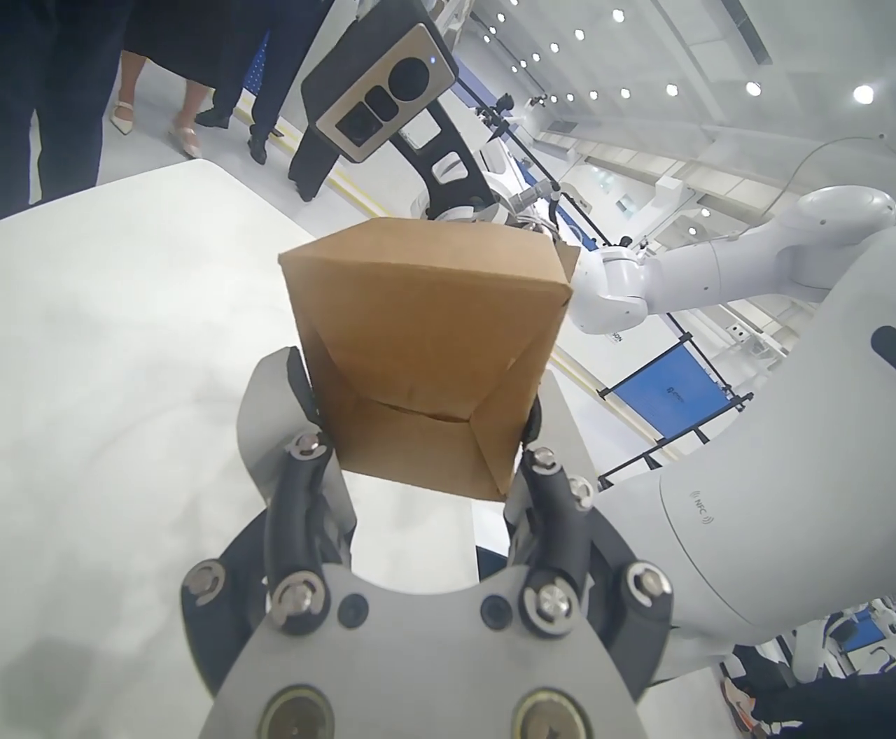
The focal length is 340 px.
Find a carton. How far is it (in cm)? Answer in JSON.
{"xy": [428, 329], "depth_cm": 8.5}
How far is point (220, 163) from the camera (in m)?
1.74
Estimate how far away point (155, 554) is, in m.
0.21
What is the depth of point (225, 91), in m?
1.72
